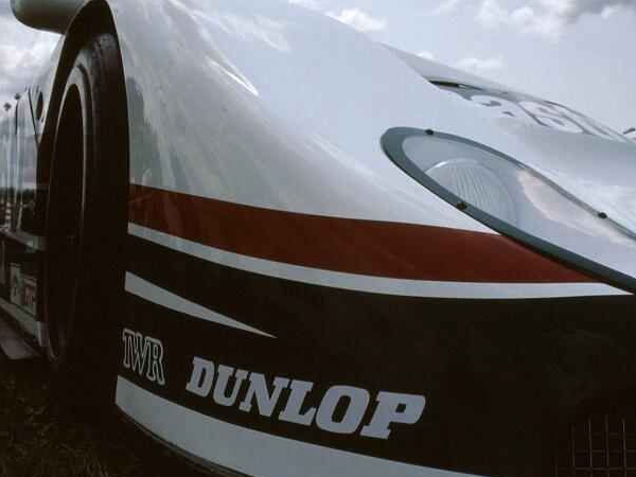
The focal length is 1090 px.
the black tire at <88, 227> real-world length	0.67 m
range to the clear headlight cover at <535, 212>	1.52 m
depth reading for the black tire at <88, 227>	1.91 m
